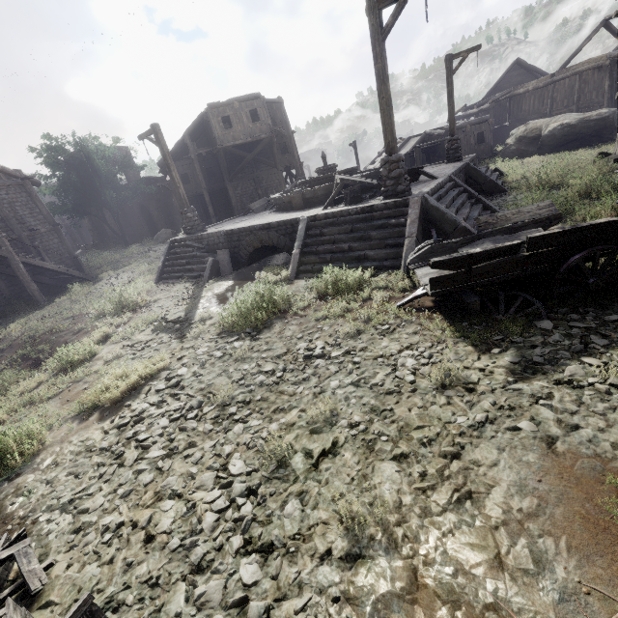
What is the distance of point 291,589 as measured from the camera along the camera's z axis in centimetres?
244

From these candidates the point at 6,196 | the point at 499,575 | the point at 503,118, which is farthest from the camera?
the point at 503,118

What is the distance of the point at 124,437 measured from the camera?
4668 mm

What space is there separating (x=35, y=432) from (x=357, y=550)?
5.70 m

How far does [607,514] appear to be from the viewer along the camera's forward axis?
7.82 feet

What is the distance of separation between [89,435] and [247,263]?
8.88m

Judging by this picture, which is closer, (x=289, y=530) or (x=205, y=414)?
(x=289, y=530)

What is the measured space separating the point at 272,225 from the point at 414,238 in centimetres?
538

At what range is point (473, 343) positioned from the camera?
4629 millimetres

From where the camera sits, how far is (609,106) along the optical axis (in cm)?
2427

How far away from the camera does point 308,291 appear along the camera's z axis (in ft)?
27.5

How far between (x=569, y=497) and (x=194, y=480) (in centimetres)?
368

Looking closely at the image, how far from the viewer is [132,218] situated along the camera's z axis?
3778cm

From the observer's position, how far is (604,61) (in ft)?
77.8

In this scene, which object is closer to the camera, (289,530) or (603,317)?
(289,530)

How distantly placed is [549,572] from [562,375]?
7.59ft

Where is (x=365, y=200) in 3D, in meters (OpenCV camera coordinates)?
(2.02, -3.89, 11.07)

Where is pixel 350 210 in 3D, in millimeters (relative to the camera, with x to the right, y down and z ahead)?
(1255, -3028, 9453)

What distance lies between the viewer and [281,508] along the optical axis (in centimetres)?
306

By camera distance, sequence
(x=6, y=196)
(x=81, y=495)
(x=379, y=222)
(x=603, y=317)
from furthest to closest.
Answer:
(x=6, y=196), (x=379, y=222), (x=603, y=317), (x=81, y=495)

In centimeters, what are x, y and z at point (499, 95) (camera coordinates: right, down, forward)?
(1957, -2194, 3170)

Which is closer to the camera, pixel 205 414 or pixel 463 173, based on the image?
pixel 205 414

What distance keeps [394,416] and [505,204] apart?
461 inches
